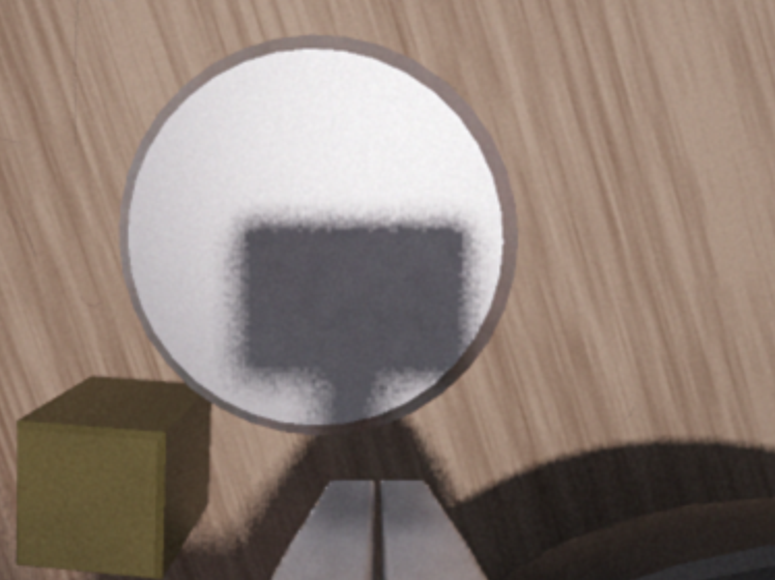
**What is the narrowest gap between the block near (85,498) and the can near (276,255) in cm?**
1

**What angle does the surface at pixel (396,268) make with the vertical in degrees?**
90

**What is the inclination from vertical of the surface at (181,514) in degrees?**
0

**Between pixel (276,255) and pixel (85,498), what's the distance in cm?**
7

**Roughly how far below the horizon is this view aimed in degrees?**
80

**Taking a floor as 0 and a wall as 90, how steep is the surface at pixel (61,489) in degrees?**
0

